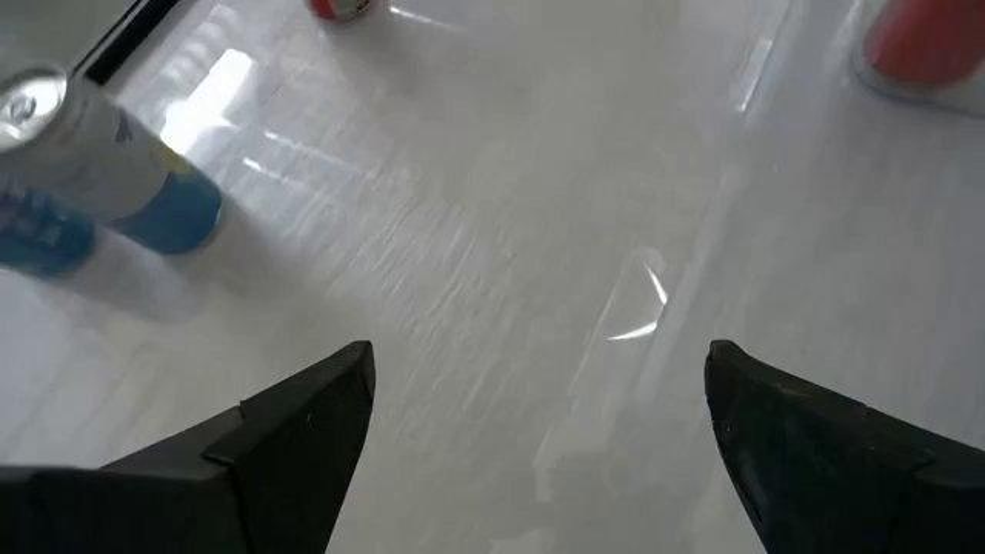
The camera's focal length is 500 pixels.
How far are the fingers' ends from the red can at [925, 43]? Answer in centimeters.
32.9 cm.
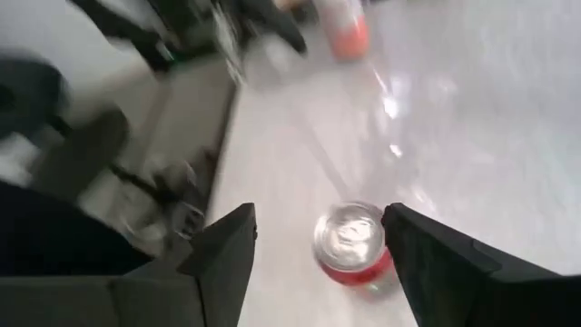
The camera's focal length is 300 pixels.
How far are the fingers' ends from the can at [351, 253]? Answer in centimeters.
11.8 cm.
